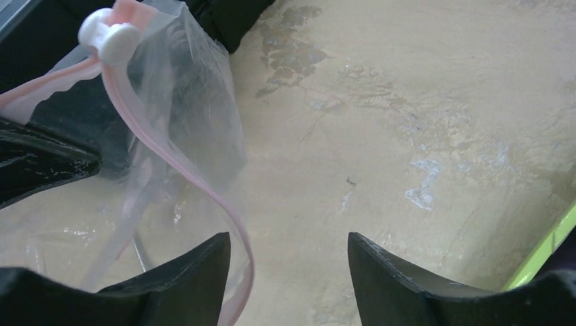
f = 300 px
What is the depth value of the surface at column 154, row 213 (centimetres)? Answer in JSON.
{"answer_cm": 38.8}
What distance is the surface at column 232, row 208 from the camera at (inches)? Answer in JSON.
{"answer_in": 14.3}
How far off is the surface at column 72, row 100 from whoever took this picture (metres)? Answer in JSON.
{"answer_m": 0.287}
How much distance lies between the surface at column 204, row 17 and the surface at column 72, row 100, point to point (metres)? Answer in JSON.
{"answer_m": 0.166}
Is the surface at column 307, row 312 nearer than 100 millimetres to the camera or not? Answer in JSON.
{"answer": false}
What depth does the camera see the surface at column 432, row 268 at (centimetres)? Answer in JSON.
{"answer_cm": 30.3}
